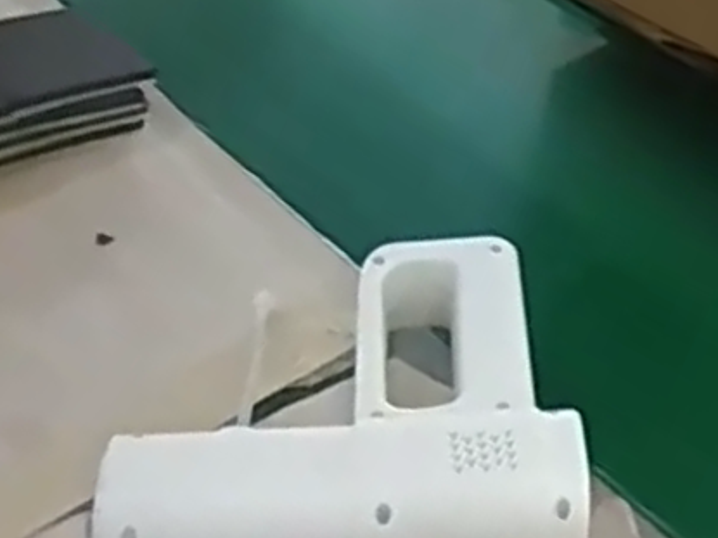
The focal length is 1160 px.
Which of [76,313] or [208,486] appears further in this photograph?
[76,313]

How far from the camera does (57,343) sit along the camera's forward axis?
0.581 metres

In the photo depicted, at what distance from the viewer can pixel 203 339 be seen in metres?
0.619

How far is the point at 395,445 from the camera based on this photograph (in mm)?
507

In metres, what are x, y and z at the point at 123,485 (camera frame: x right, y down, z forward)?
(-0.098, 0.090, 0.494)

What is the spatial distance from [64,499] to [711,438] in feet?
1.567

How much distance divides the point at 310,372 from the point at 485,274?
0.108 m

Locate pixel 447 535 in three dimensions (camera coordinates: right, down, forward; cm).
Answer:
(3.8, 11.4, 49.9)

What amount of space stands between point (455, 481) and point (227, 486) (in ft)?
0.316

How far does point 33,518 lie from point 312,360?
166mm

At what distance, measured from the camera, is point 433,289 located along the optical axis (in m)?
0.627

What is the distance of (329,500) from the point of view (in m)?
0.495

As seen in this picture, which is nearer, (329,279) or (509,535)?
(509,535)

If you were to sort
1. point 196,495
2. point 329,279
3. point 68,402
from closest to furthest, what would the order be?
1. point 196,495
2. point 68,402
3. point 329,279

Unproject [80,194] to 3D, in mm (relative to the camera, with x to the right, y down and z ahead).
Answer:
(-173, -47, 733)

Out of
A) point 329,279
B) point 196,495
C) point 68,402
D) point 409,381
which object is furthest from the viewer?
point 329,279

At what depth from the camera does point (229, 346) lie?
2.038ft

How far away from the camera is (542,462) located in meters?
0.507

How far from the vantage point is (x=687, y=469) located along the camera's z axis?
82.7 centimetres

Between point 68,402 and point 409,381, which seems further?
point 409,381

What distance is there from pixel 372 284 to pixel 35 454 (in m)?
0.186

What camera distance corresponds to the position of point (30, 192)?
28.25 inches

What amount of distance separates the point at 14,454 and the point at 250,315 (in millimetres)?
148
